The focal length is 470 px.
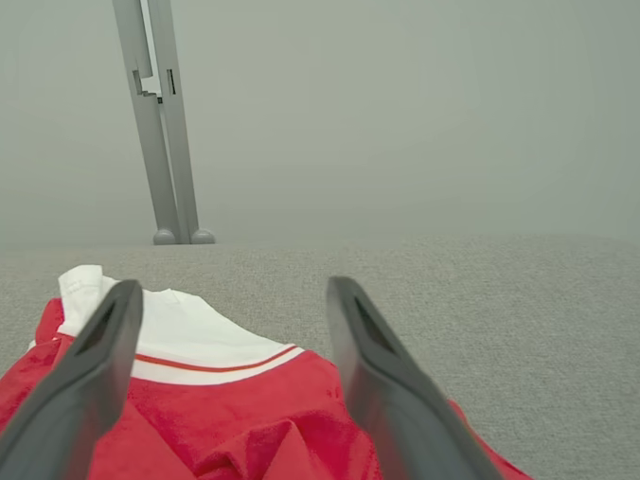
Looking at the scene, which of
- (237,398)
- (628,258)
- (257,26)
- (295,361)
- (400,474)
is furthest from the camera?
(257,26)

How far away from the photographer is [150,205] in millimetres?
753

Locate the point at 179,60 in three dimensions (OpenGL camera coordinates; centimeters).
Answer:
(-19.7, 25.7, -64.3)

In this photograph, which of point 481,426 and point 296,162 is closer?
point 481,426

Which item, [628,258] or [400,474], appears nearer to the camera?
[400,474]

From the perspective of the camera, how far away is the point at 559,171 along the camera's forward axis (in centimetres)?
77.2

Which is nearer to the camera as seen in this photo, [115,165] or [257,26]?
[257,26]

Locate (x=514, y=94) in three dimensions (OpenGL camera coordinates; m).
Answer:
(0.260, 0.199, -0.710)

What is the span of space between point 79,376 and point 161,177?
0.703 m

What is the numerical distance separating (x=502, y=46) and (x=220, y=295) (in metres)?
0.528

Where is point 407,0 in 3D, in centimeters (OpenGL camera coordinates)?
(10.9, 30.6, -63.9)

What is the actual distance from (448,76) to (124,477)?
0.652 metres

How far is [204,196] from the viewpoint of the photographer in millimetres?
746

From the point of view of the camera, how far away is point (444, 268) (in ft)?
1.433

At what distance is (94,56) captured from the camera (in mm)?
635

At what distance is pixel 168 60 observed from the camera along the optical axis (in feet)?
2.107

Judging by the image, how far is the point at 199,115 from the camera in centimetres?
68.3

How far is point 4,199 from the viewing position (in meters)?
0.721

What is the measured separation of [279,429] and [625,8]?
0.717 m

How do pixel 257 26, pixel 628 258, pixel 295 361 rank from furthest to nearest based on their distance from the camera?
pixel 257 26
pixel 628 258
pixel 295 361

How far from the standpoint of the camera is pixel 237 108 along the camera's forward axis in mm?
682

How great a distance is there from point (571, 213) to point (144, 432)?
770mm

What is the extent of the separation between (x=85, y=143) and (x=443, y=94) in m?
0.539
